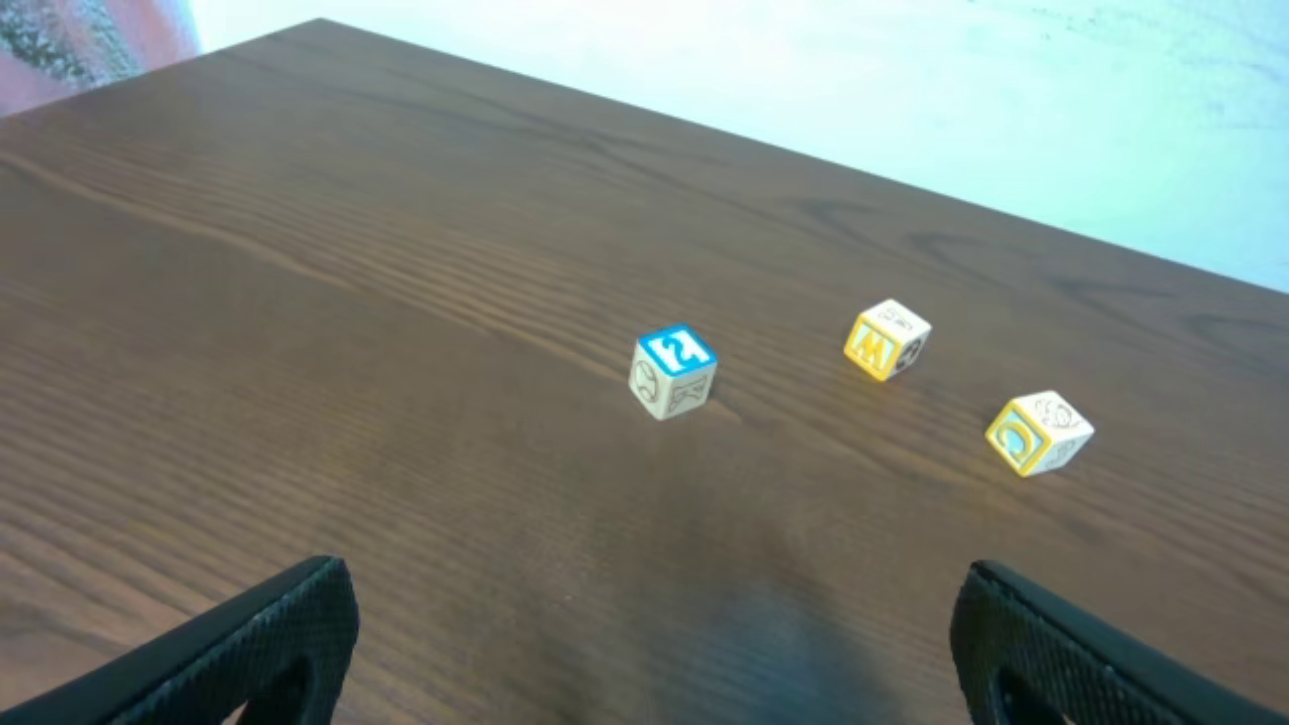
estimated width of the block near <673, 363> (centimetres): 4
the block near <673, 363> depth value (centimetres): 30
